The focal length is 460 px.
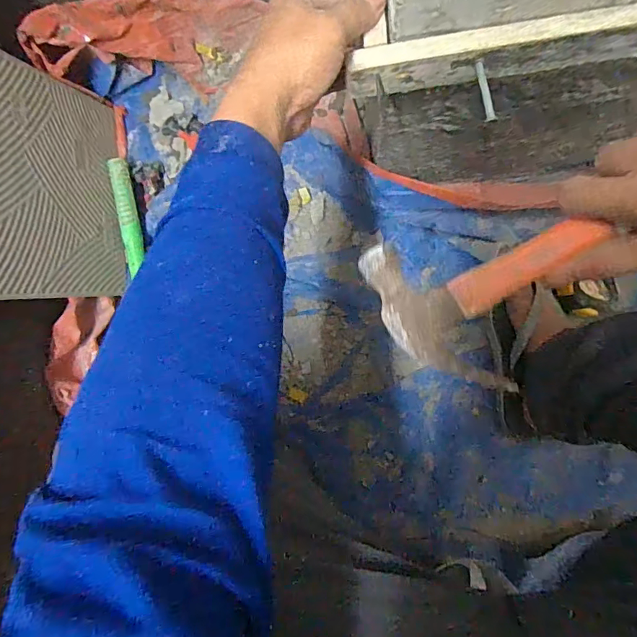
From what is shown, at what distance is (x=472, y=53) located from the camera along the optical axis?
12.39 inches

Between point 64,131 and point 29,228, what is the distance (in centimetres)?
15.6

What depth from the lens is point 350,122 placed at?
0.656m

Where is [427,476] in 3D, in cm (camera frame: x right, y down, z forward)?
(15.2, 22.0, 67.5)

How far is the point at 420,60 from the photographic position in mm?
316

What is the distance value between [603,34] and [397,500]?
58.0 centimetres

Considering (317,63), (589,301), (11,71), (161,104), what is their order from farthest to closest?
(161,104) → (589,301) → (11,71) → (317,63)

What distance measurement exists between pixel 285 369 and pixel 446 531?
12.20 inches

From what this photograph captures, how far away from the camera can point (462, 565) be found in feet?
2.067

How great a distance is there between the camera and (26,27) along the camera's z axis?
1.839 ft

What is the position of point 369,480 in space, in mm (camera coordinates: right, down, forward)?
(72, 230, 683)

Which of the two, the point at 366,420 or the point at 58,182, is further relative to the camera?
the point at 366,420

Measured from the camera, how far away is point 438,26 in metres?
0.303

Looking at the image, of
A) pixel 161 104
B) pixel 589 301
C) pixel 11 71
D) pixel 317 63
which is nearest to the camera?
pixel 317 63

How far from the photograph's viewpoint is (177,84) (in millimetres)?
708

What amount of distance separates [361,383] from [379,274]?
407mm

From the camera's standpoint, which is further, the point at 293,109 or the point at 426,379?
the point at 426,379

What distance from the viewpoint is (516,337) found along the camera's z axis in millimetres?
621

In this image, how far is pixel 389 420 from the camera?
69.3cm

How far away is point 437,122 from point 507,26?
0.139m

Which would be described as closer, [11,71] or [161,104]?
[11,71]

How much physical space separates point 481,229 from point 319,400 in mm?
335

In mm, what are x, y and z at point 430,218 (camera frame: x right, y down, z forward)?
(155, -140, 640)
